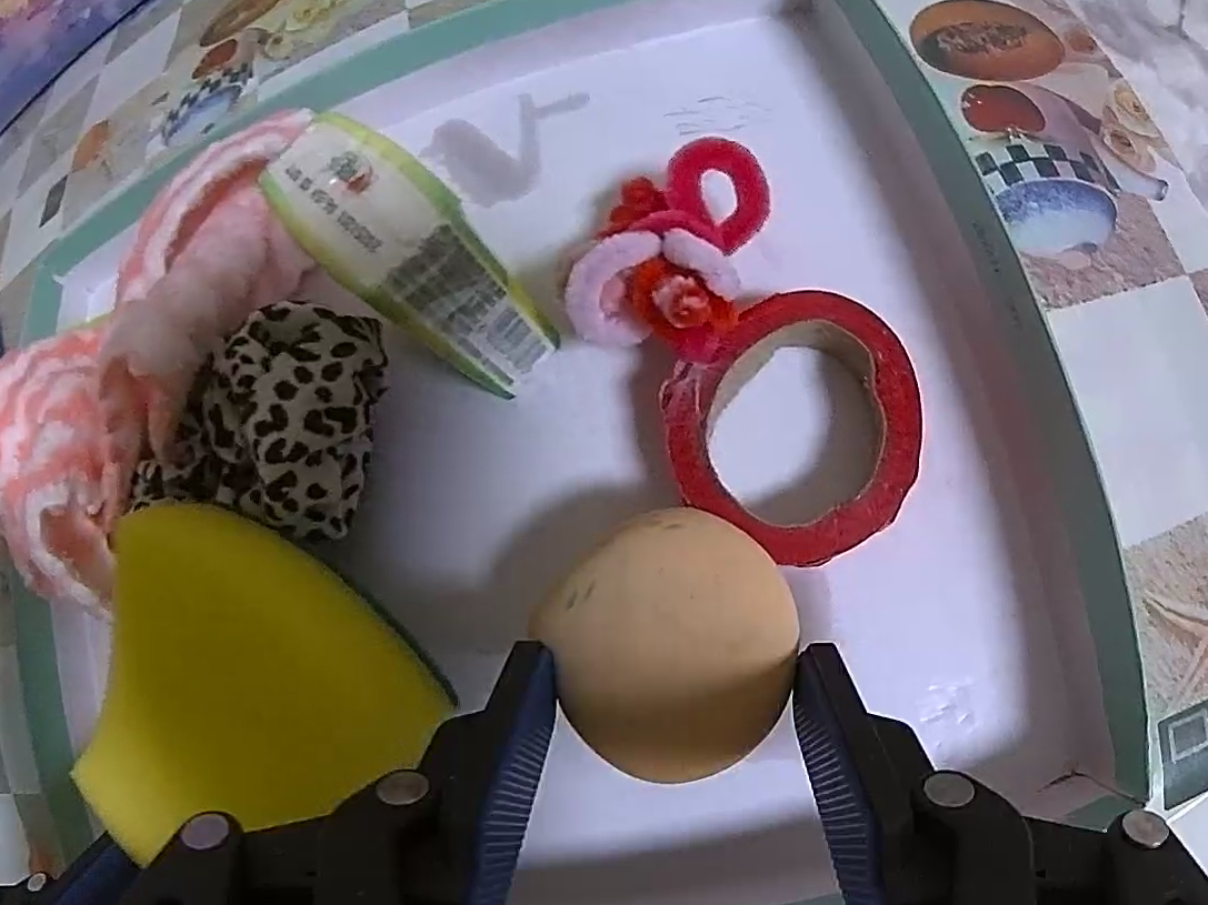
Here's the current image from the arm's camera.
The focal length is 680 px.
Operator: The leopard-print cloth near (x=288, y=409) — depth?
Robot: ~12.2 centimeters
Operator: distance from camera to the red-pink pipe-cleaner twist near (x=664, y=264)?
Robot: ~12.4 centimeters
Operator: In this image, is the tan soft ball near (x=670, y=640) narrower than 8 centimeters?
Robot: Yes
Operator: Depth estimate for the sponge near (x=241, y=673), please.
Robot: ~9.9 centimeters
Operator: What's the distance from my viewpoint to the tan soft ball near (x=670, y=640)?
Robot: ~11.5 centimeters
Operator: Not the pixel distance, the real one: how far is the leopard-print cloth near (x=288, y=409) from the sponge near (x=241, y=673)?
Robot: ~5.3 centimeters
